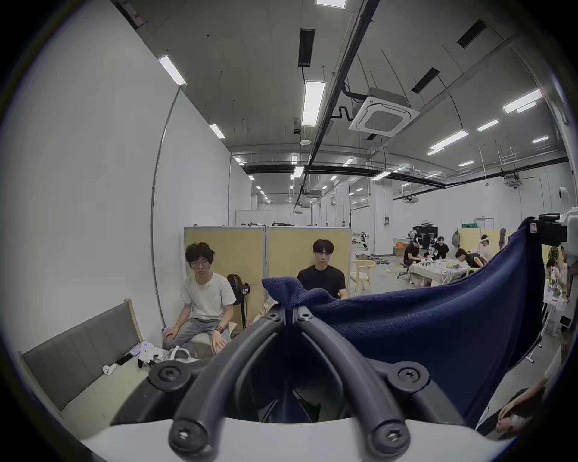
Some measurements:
camera depth of the spot at (313, 258): 1.91 metres
real distance the spot at (157, 261) to the spot at (313, 258): 1.68 metres
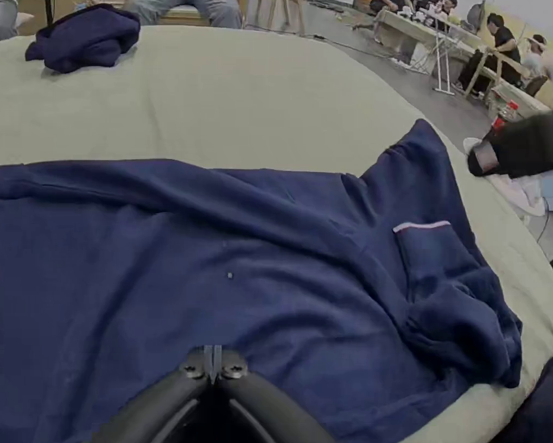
camera depth of the spot at (392, 234): 0.34 metres
real distance the spot at (174, 388) to the spot at (426, 77): 3.95 metres
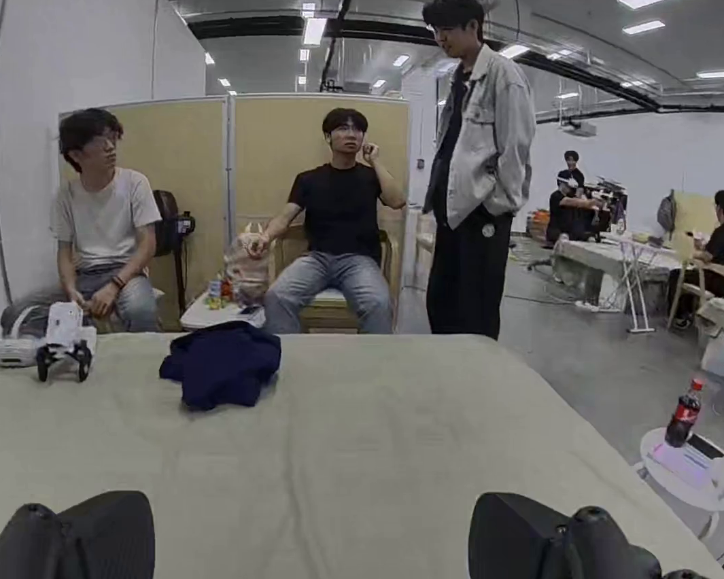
camera depth of the spot at (542, 188): 7.74 metres
real distance the spot at (26, 331) to the spot at (525, 48): 7.36 metres
